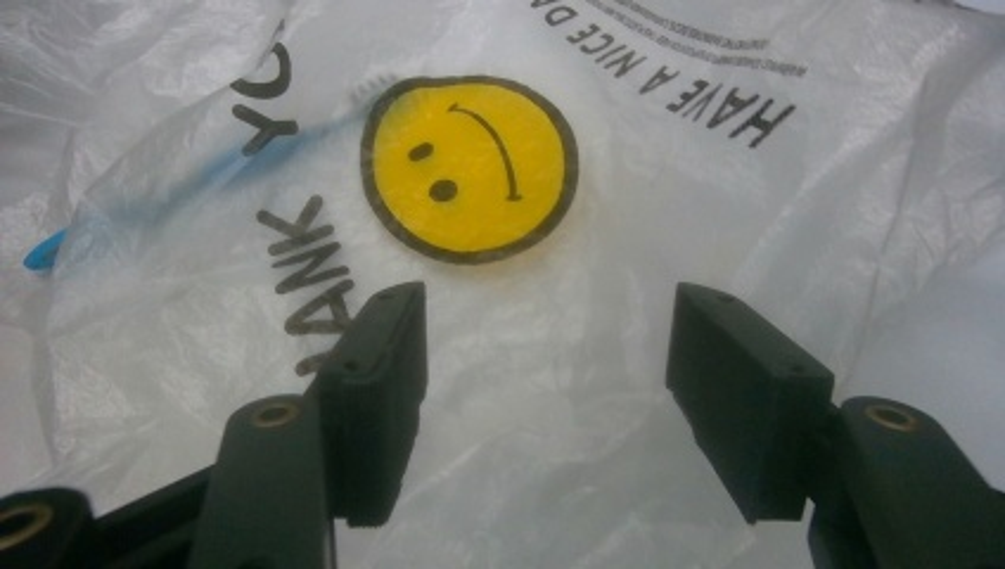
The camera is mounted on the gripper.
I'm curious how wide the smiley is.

Around 9.7 centimeters

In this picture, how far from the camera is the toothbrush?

Around 22.7 centimeters

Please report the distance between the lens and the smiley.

Around 22.9 centimeters

